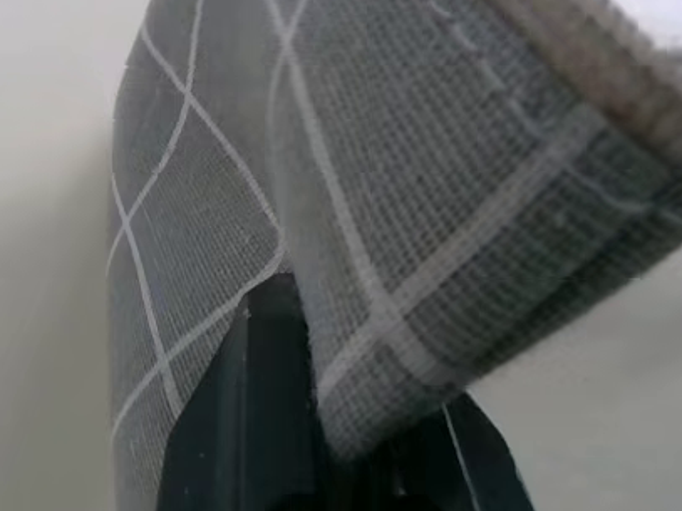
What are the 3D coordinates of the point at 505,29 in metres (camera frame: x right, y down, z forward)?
(0.014, -0.020, 0.060)

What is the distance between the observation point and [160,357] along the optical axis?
115mm

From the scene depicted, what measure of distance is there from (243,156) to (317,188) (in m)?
0.039

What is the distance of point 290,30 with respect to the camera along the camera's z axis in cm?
8.8

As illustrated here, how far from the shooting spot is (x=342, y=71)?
7.4 cm

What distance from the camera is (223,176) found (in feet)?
0.379

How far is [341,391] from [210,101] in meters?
0.077

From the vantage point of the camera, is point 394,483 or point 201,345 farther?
point 201,345

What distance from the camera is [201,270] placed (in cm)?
11.4

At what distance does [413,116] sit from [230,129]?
58 mm

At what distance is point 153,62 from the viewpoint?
0.148 meters

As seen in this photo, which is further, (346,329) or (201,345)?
(201,345)

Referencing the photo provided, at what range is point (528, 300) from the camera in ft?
0.189

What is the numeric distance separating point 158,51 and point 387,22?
9.1cm

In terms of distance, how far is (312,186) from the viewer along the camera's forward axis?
0.076m

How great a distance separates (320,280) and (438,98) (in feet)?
0.073

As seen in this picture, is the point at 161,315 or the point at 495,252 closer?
the point at 495,252

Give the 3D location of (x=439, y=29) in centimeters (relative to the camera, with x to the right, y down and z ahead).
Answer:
(0.9, -2.2, 6.4)

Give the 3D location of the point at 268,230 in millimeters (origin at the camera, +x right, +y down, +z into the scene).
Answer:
(-11, -4, 102)

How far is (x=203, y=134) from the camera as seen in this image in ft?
0.405
